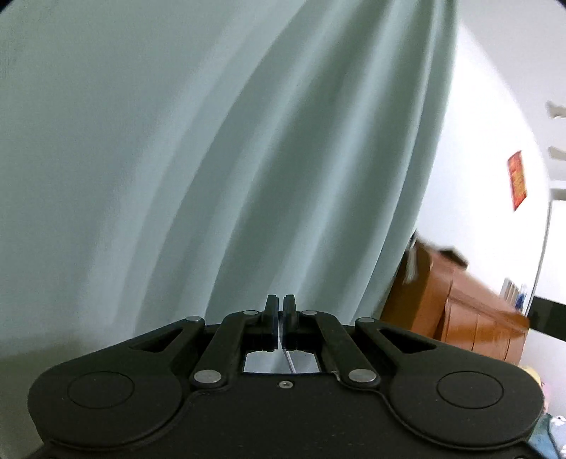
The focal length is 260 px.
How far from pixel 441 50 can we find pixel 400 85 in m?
0.357

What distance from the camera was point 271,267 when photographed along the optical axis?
588 millimetres

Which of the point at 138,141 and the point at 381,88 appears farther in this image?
the point at 381,88

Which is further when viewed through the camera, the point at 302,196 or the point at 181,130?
the point at 302,196

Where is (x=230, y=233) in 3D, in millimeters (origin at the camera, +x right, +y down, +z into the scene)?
(-119, -4, 550)

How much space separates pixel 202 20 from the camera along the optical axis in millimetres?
376

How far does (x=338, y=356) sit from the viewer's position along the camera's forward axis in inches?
2.74

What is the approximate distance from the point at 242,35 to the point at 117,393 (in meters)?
0.597

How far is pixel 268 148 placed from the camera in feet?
1.804

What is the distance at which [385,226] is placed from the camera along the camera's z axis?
0.656 m

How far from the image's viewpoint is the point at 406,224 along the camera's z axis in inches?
27.74

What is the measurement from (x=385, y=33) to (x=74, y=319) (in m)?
1.077

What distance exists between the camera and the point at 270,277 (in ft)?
1.938

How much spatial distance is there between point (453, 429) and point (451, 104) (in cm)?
119.3

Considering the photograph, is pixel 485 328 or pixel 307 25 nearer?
pixel 307 25

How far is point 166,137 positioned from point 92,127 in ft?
0.492

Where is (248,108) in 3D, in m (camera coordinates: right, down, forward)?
(-0.079, -0.257, 0.489)

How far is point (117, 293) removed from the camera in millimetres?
426

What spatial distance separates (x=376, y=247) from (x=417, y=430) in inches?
25.82

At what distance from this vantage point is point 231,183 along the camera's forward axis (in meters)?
0.508

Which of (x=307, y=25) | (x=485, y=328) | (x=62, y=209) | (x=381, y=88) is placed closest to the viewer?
(x=62, y=209)

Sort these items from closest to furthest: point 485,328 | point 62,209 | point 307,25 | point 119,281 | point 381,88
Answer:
point 62,209, point 119,281, point 307,25, point 381,88, point 485,328

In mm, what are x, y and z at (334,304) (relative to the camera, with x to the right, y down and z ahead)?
(123, 180, 670)
